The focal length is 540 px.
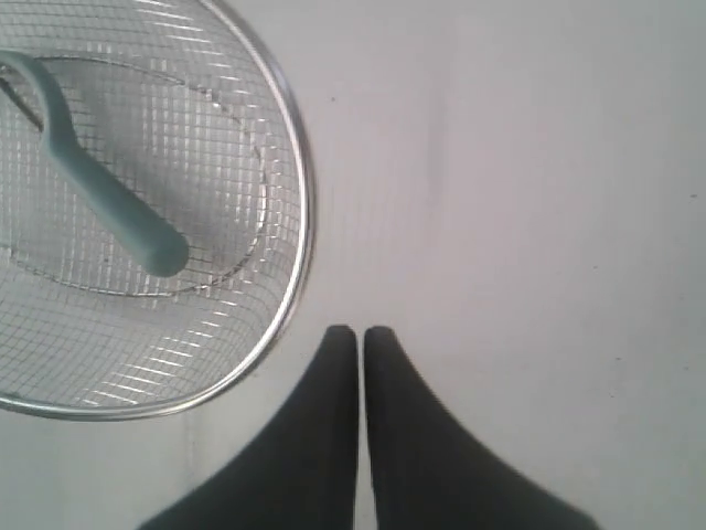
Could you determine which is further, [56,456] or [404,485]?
[56,456]

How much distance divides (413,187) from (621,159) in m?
0.088

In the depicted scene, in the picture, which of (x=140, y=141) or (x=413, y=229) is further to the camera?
(x=140, y=141)

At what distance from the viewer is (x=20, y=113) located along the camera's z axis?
30.5 centimetres

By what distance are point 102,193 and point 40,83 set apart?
0.222ft

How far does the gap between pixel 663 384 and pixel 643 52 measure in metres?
0.139

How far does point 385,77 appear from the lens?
0.251 m

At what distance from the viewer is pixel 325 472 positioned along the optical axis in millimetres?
68

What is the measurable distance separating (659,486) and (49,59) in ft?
1.206

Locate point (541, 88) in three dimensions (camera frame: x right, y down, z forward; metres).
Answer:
(0.081, -0.064, 0.233)

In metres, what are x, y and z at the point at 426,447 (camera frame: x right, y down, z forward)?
(0.010, 0.028, 0.073)

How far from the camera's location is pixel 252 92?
268 mm

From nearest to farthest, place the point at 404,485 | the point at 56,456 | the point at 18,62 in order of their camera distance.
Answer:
the point at 404,485 < the point at 18,62 < the point at 56,456

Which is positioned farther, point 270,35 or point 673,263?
point 270,35

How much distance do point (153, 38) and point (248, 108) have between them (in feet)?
0.199

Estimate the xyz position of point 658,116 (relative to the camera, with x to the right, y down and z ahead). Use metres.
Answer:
(0.124, -0.050, 0.222)

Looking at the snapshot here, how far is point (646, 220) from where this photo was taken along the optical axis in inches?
9.01

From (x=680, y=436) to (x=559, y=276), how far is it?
85 millimetres

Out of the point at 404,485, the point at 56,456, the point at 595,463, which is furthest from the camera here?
the point at 56,456

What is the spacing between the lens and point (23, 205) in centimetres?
31.6

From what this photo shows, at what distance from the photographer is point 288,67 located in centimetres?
26.3

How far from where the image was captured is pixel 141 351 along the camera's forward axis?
31.0cm

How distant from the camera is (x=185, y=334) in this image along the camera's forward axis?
30.0 cm
